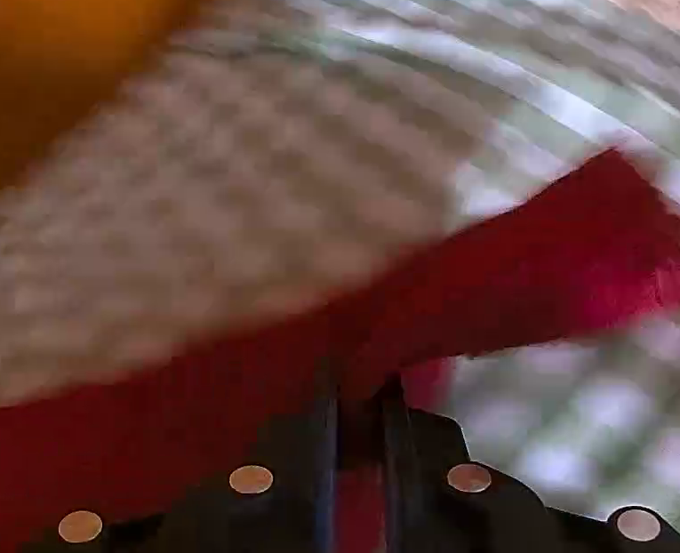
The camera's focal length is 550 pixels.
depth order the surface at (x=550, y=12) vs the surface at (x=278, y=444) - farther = surface at (x=550, y=12)
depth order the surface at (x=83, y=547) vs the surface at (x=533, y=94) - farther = surface at (x=533, y=94)
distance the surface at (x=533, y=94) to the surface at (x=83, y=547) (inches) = 9.2
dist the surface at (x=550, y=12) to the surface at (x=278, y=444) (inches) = 10.4
